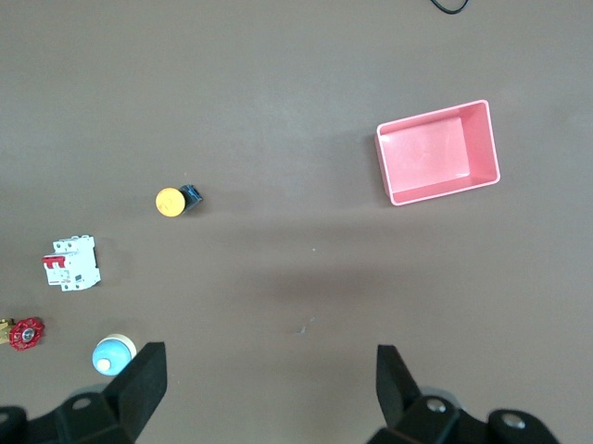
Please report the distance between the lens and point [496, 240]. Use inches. roughly 21.5 inches
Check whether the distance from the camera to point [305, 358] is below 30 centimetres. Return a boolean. false
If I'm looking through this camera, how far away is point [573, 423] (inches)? roughly 22.9 inches
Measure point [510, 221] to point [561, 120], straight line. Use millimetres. roughly 161 millimetres
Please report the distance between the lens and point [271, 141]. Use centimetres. roughly 54.0 centimetres
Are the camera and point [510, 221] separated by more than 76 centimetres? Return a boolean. false
